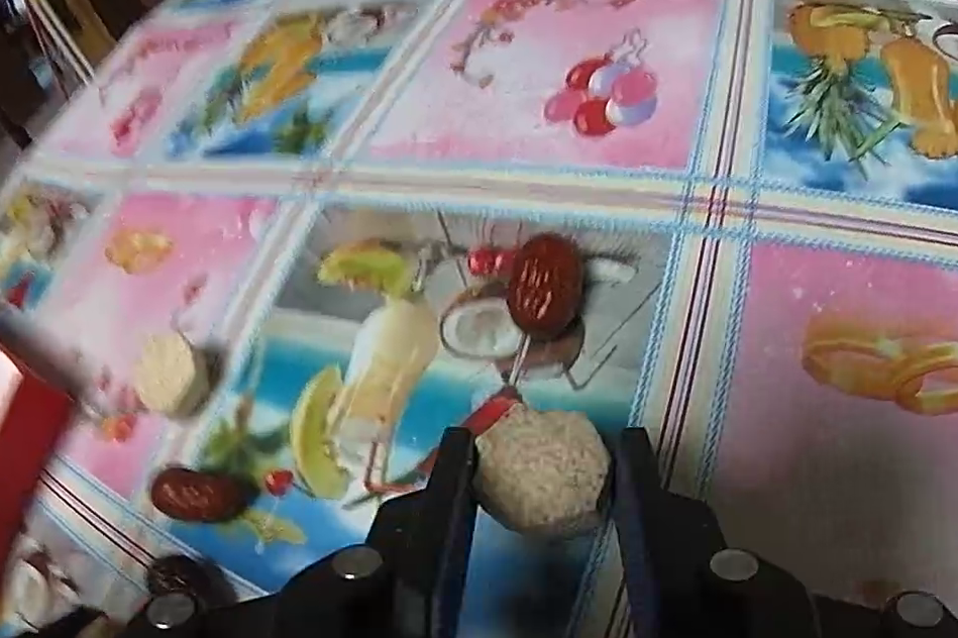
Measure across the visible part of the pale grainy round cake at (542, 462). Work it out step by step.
Physical size ≈ 2.5 cm
Opposite edges: (536, 535), (547, 410)
Size in pixels = sqrt((547 - 536)^2 + (535 - 410)^2) = 125 px
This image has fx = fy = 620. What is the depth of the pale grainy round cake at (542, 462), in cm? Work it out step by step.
Distance from the camera = focal length * physical size / size in pixels = 620 * 2.5 / 125 = 12.4 cm
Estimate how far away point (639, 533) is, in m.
0.09
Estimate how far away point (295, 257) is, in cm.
20.6
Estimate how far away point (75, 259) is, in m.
0.25
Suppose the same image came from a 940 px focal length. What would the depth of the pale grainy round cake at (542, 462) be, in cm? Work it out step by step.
Distance from the camera = focal length * physical size / size in pixels = 940 * 2.5 / 125 = 18.8 cm
